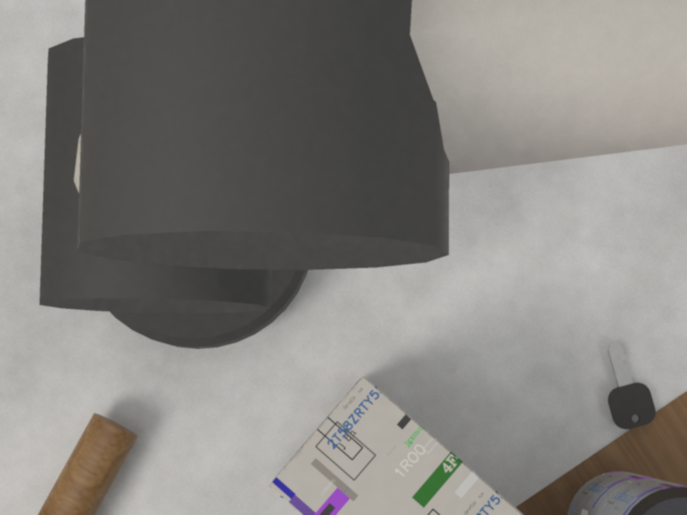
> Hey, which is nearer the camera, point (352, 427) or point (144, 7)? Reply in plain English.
Between point (144, 7) and point (352, 427), the nearer to the camera turns out to be point (144, 7).
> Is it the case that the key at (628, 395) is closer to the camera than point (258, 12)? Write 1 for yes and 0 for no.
0
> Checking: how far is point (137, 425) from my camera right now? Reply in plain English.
The depth of point (137, 425) is 71.0 cm.
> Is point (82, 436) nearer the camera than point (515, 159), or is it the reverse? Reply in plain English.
Checking point (82, 436) against point (515, 159), the one with less depth is point (515, 159).
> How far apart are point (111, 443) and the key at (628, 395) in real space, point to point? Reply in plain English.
The key at (628, 395) lies at a distance from point (111, 443) of about 25.8 cm.
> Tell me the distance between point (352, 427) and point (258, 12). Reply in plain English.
The distance separating point (352, 427) and point (258, 12) is roughly 34.3 cm.
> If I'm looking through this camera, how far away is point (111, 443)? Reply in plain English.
Point (111, 443) has a depth from the camera of 68.5 cm.
